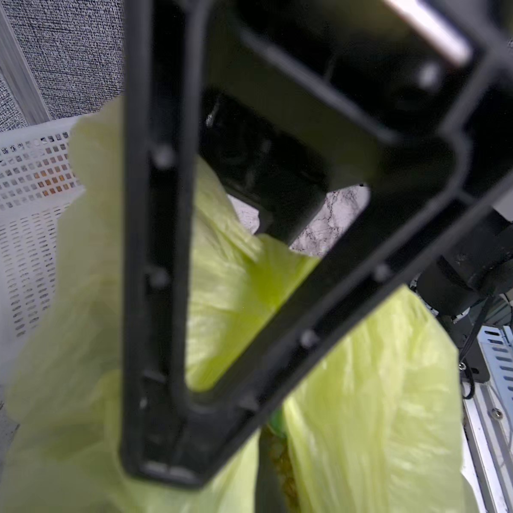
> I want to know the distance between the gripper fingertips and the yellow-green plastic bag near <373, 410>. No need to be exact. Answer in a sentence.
The gap from the gripper tips to the yellow-green plastic bag near <373, 410> is around 2 inches.
